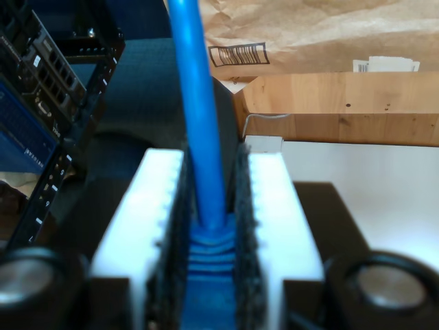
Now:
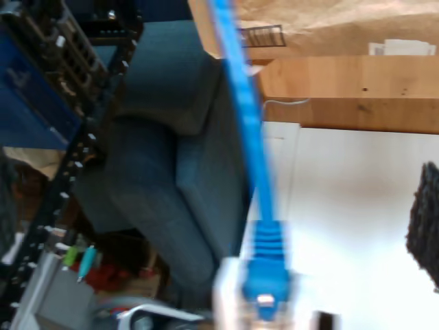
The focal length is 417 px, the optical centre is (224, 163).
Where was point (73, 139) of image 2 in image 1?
[48, 162]
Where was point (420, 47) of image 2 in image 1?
[405, 64]
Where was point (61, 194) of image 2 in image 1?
[37, 218]
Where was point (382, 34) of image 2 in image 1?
[366, 51]
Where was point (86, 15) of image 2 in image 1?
[66, 33]
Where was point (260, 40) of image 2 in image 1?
[243, 57]
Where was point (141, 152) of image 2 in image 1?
[123, 170]
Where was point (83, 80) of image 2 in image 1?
[60, 100]
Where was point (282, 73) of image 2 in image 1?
[266, 89]
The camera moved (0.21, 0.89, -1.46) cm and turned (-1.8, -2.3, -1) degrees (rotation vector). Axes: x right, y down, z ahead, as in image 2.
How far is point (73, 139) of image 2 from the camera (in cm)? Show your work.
Same point in image 1: (48, 162)
Lens distortion: small
Without the rotation = (48, 162) rotated by (1.8, 2.3, 1) degrees = (67, 146)
Shift in y = 146 - 139 = 7 px, too small to triangulate
Estimated depth ≈ 52.4 cm
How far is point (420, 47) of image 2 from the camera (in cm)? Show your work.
Same point in image 1: (405, 64)
Lens distortion: small
Without the rotation = (405, 64) rotated by (1.8, 2.3, 1) degrees = (429, 51)
Shift in x = 429 - 420 = 9 px, too small to triangulate
Estimated depth ≈ 48.4 cm
